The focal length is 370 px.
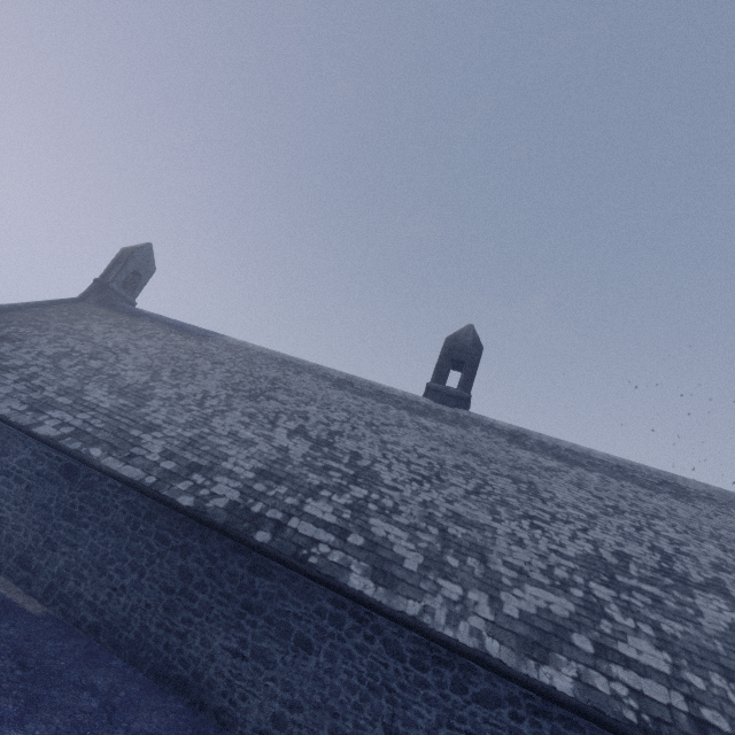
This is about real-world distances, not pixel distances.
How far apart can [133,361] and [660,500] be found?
1863cm

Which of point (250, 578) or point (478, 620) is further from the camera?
point (250, 578)

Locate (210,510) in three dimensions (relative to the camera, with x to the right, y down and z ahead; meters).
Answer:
(-3.42, 3.12, 8.02)

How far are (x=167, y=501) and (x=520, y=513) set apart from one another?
8635 mm

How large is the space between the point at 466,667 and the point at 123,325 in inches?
727

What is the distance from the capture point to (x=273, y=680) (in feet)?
21.6

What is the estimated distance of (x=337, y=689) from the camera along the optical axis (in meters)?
6.39

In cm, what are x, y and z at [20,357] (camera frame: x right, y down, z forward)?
(-1224, -34, 1295)

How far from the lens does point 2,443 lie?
9.73 meters

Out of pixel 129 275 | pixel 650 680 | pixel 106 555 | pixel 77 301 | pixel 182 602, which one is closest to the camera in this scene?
pixel 650 680

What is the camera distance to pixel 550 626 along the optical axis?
6.76 metres

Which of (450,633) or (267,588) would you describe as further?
(267,588)

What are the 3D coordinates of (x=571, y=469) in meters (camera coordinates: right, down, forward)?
(6.78, 3.38, 12.23)

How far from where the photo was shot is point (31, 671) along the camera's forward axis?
5.99m

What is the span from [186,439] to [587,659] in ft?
33.0

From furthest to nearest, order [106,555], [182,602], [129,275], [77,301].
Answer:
[129,275] → [77,301] → [106,555] → [182,602]

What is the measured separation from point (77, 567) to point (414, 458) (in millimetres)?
8543

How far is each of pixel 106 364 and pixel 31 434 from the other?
443 cm

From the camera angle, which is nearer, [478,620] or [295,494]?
[478,620]

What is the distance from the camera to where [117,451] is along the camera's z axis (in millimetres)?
9289

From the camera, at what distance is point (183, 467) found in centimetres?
912

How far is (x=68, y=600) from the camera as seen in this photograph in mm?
7781

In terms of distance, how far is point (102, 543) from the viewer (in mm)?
8156
